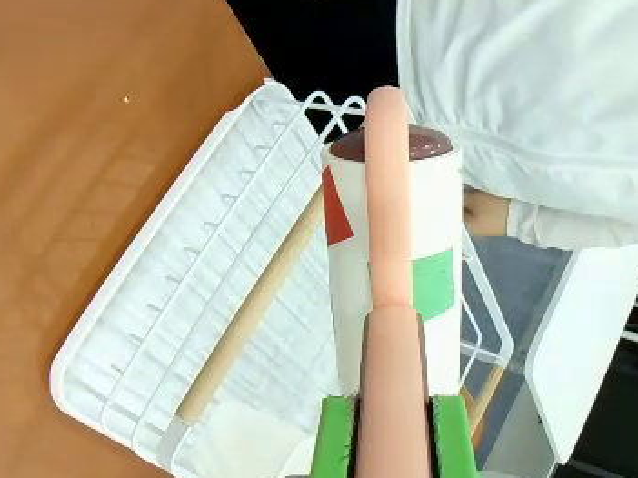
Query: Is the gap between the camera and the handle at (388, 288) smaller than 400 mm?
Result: Yes.
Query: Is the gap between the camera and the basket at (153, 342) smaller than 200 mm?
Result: No.
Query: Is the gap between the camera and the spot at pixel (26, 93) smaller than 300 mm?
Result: No.
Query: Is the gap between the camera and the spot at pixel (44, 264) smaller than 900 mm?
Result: Yes.
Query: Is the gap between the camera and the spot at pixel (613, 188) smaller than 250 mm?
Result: No.
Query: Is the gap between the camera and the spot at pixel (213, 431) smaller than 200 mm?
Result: No.
